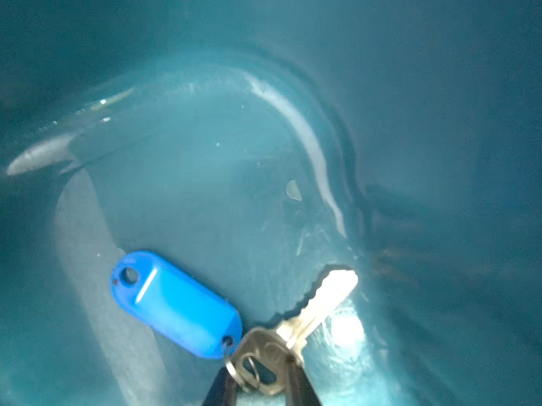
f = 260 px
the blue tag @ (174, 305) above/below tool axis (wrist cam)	2.9 centimeters up
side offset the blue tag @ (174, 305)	2.5 centimeters to the left
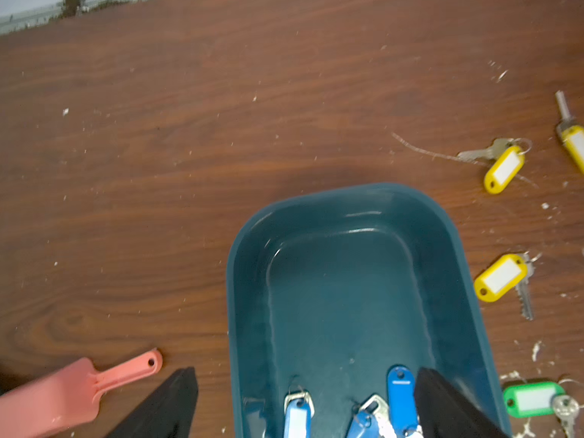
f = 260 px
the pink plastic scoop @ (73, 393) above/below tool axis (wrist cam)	14.0 centimeters down
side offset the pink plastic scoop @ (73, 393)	20.3 centimeters to the left
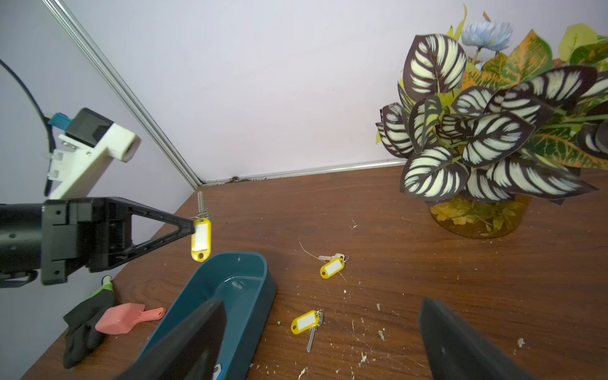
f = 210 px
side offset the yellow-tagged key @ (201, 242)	14.5 centimeters to the left
